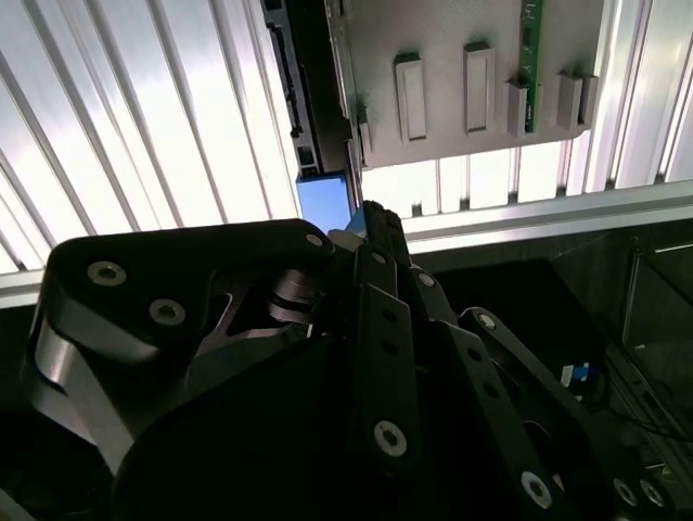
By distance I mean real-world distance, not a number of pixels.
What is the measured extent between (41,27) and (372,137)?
9.20 inches

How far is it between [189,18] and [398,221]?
0.751 feet

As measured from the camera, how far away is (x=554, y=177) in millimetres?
343

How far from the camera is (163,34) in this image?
0.933 feet

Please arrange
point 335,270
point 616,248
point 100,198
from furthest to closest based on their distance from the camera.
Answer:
1. point 616,248
2. point 100,198
3. point 335,270

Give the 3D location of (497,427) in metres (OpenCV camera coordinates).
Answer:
(0.026, 0.029, 0.075)

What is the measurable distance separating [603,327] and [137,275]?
1.653 m

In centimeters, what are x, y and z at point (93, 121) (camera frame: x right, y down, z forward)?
(-18.8, -10.4, 31.6)

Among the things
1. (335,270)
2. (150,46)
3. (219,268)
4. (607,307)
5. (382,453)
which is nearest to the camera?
(382,453)

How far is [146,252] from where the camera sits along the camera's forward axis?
8.5 cm

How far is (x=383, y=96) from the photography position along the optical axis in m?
0.298

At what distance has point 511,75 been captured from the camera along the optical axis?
291mm

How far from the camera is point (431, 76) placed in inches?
11.44

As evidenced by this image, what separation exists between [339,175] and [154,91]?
0.677 ft

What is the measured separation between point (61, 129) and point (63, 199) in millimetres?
60

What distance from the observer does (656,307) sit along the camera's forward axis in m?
1.337

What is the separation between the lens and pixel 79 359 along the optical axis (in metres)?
0.074

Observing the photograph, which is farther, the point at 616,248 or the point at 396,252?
the point at 616,248

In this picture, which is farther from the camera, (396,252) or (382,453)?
(396,252)

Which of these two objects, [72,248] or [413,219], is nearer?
[72,248]

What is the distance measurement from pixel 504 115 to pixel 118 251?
290mm

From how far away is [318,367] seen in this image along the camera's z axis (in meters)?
0.084

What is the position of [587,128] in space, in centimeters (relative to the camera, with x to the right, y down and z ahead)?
(16.5, -9.0, 29.2)
